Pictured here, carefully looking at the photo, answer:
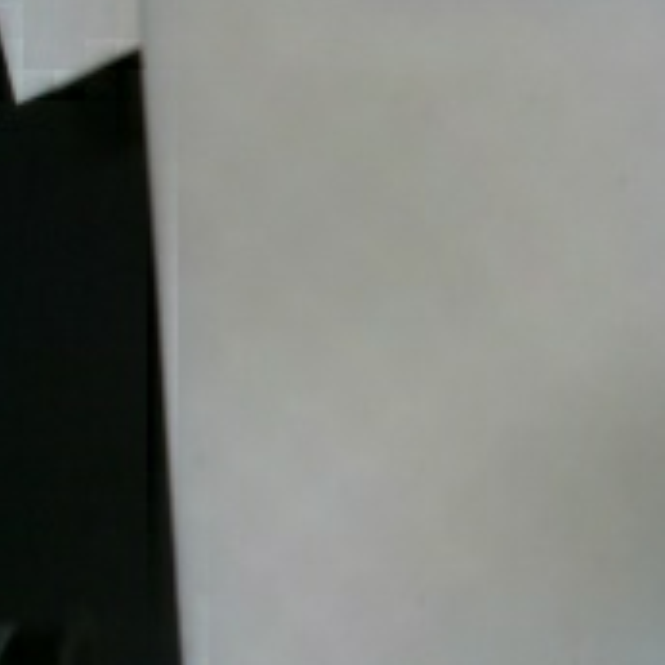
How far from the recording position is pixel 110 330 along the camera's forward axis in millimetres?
245

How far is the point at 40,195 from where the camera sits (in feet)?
0.779

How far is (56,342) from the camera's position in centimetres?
24.8

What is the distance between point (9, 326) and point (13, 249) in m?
0.018

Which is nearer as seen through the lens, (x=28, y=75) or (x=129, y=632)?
(x=28, y=75)

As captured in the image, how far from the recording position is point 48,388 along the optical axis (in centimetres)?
25.1

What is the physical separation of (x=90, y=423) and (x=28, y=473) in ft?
0.099

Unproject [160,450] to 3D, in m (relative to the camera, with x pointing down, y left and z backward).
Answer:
(0.027, 0.069, -0.252)

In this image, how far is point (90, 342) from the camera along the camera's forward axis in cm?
24.6

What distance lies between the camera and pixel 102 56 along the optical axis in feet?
0.642

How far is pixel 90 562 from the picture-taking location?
26.4 centimetres

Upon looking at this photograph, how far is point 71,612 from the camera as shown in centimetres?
26.9

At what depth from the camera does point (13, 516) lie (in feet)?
0.863

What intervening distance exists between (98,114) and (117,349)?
0.168 ft

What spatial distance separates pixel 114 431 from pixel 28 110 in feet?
0.245

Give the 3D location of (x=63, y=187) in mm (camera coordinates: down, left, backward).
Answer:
(-30, 100, -236)

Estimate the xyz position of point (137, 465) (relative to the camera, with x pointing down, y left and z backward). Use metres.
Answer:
(0.031, 0.079, -0.254)

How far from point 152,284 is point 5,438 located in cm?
7.4

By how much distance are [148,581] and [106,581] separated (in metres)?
0.018
